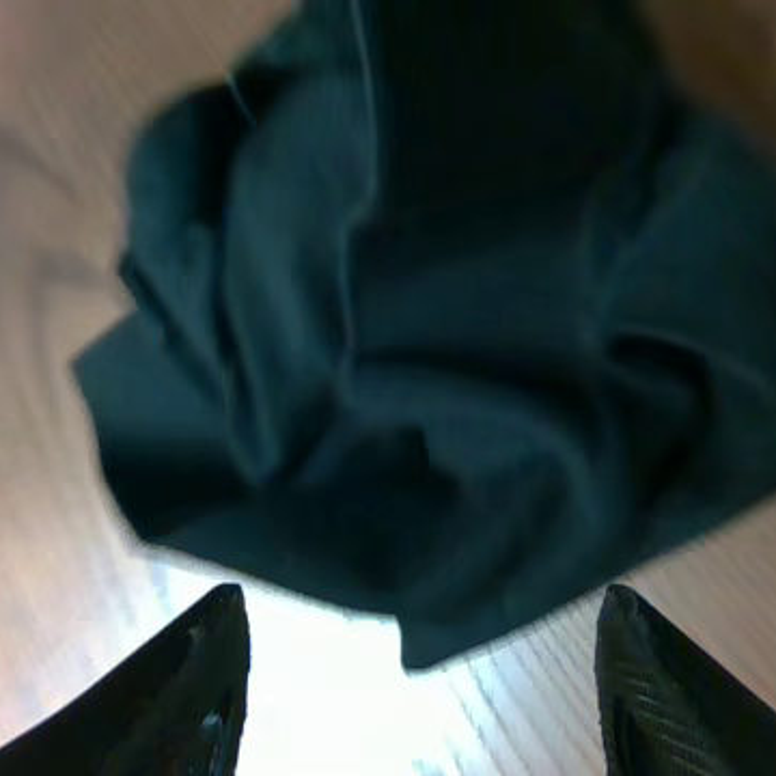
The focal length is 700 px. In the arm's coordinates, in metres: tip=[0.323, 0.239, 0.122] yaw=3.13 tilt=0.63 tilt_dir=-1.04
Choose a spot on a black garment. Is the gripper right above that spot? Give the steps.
Black garment: at (479, 358)
Where the gripper would land: (551, 553)
Error right in the picture ≈ -0.014 m
Error up in the picture ≈ 0.049 m
Picture right, in the arm's axes = (cos(yaw), sin(yaw)) = (cos(3.13), sin(3.13)) = (-1.000, 0.012)
Picture up, in the arm's axes = (-sin(yaw), cos(yaw)) = (-0.012, -1.000)
Move = error right × picture right + error up × picture up = -0.014 × (-1.000, 0.012) + 0.049 × (-0.012, -1.000) = (0.013, -0.049) m
Goal = tip + move = (0.323, 0.239) + (0.013, -0.049) = (0.336, 0.190) m
Length of the move = √(0.013² + (-0.049)²) = 0.051 m
Lined up (within 0.02 m)? 0.051 ≥ 0.02, so no
